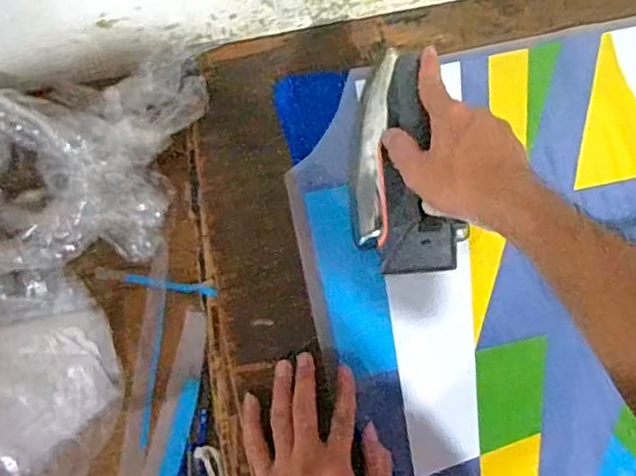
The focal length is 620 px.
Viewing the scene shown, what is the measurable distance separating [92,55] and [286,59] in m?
0.189

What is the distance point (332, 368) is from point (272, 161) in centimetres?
20.5

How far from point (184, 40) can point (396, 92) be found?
0.228 m

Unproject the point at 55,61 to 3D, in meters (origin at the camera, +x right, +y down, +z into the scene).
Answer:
(-0.255, -0.171, 0.604)

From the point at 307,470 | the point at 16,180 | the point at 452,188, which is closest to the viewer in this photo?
the point at 452,188

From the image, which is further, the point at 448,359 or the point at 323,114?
the point at 323,114

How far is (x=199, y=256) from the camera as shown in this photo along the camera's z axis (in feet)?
1.988

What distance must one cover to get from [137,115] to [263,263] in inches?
7.60

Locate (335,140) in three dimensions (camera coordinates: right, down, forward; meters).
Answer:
(0.017, -0.095, 0.603)

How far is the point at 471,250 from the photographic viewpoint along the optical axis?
1.878ft

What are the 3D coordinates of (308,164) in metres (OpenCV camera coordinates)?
(-0.010, -0.071, 0.597)

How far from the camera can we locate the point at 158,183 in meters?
0.606

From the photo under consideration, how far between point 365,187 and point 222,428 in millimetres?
259

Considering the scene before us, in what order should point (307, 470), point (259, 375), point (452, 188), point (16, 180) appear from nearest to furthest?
point (452, 188)
point (307, 470)
point (259, 375)
point (16, 180)

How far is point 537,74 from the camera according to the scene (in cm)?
62.2

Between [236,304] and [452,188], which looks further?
[236,304]

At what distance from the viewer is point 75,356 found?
57.8 cm

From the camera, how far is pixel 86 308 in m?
0.592

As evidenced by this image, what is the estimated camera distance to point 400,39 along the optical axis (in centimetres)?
62.6

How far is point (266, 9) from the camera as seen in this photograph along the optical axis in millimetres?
595

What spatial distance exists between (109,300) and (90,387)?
8.3 centimetres

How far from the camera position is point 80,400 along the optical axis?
0.565m

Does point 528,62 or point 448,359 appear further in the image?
point 528,62
